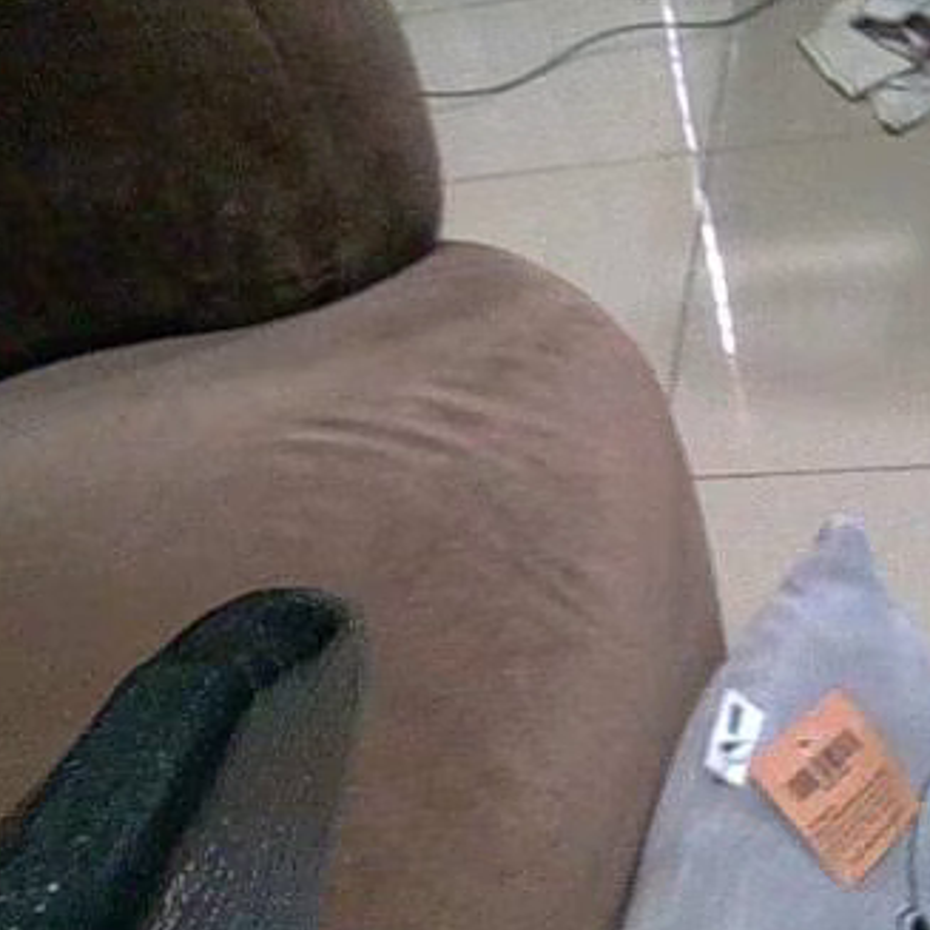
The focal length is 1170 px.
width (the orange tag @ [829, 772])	0.05 m
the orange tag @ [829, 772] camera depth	0.36 m
